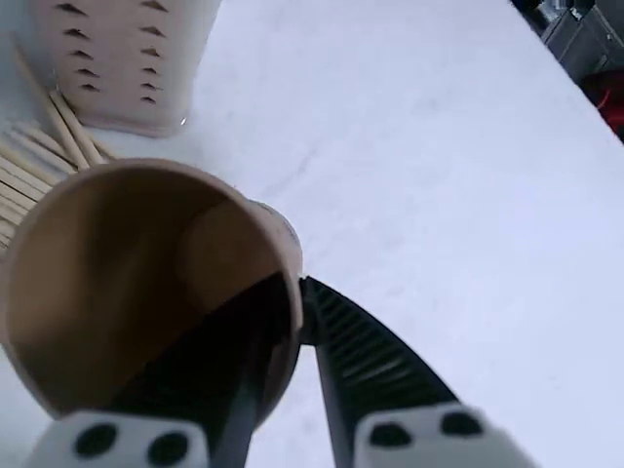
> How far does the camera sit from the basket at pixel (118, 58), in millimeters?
Close to 209 millimeters.
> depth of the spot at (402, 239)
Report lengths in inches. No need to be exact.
I'd say 13 inches.
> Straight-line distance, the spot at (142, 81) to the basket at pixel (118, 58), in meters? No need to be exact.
Around 0.02 meters, point to point.
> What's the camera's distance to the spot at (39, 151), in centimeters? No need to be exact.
The camera is 24 centimeters from the spot at (39, 151).
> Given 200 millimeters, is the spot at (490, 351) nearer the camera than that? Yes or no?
no
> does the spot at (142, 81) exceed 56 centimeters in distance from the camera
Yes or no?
no
